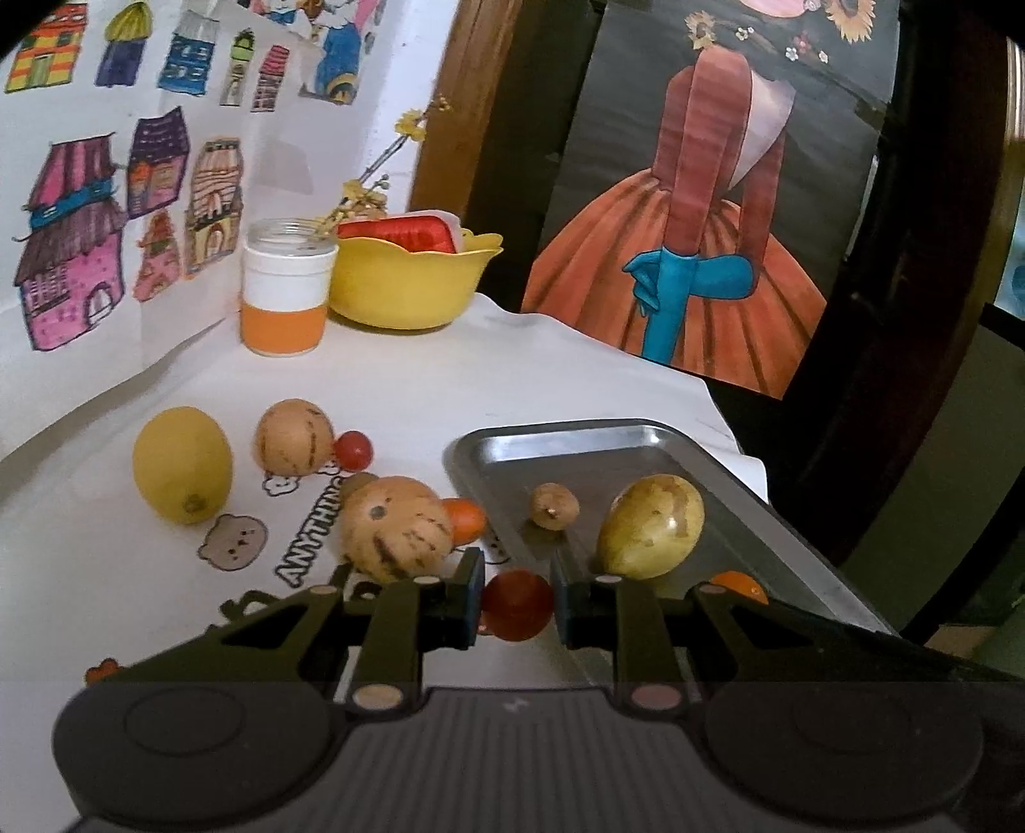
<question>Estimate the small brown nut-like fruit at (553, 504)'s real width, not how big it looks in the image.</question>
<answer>about 0.027 m</answer>
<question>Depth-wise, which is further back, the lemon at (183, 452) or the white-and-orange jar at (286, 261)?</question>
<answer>the white-and-orange jar</answer>
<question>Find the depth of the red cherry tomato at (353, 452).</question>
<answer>about 0.264 m</answer>
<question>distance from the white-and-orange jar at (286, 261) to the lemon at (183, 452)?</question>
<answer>about 0.204 m</answer>
